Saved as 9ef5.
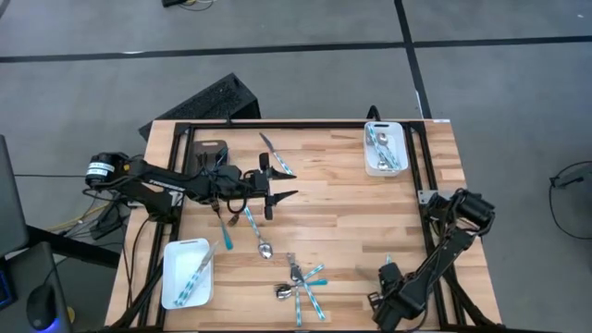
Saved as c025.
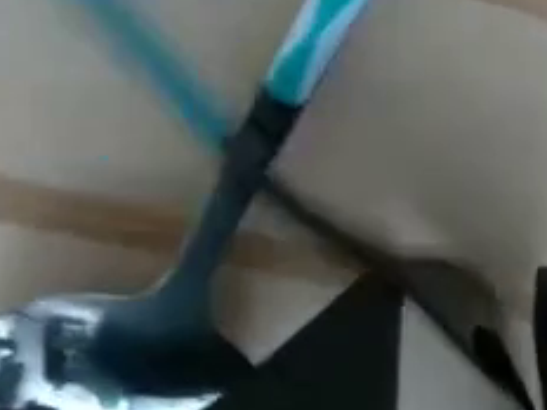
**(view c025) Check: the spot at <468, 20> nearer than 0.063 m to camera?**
No

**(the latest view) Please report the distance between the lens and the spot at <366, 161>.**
The spot at <366, 161> has a depth from the camera of 0.108 m.

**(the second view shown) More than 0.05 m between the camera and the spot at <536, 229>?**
Yes

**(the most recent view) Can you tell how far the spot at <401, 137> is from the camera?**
The estimated depth of the spot at <401, 137> from the camera is 0.106 m.

